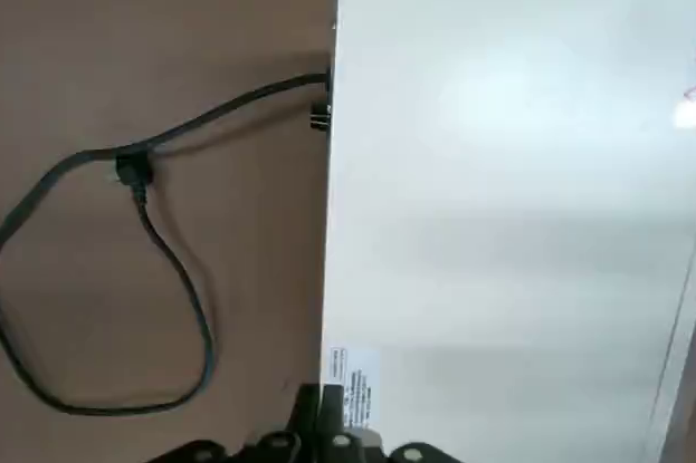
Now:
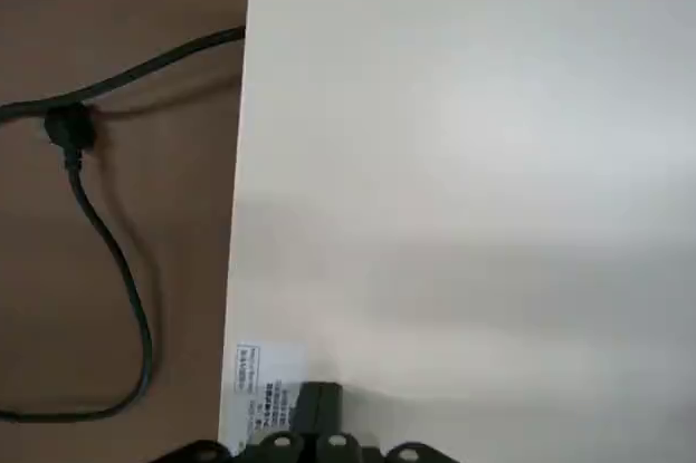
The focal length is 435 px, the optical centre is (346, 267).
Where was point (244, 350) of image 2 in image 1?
[335, 351]
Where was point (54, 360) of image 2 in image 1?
[128, 362]
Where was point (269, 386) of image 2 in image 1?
[354, 374]
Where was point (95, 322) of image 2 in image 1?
[162, 328]
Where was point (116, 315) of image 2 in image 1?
[179, 320]
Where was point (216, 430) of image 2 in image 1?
[268, 409]
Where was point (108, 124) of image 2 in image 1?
[164, 161]
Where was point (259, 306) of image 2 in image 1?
[344, 317]
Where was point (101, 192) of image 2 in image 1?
[161, 219]
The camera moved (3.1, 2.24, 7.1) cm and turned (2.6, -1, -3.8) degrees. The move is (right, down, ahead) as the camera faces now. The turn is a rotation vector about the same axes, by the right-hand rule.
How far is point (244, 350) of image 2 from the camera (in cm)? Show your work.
Same point in image 1: (335, 351)
Lens distortion: small
With the camera's turn undone = (335, 351) rotated by (-2.6, 1, 3.8) degrees = (336, 371)
Shift in x = 336 - 244 = 92 px
Pixels from centre = 336 - 346 = -10 px
Depth = (focal length · move right - pixels from centre · move ahead) / shift = (435 · 3.1 - (-10) · 7.1) / 92 = (1348.5 - (-71)) / 92 = 1419.5 / 92 = 15.4 cm
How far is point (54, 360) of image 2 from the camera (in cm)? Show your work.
Same point in image 1: (128, 362)
Lens distortion: small
With the camera's turn undone = (128, 362) rotated by (-2.6, 1, 3.8) degrees = (129, 367)
Shift in x = 129 - 54 = 75 px
Pixels from centre = 129 - 346 = -217 px
Depth = (focal length · move right - pixels from centre · move ahead) / shift = (435 · 3.1 - (-217) · 7.1) / 75 = (1348.5 - (-1540.7)) / 75 = 2889.2 / 75 = 38.5 cm
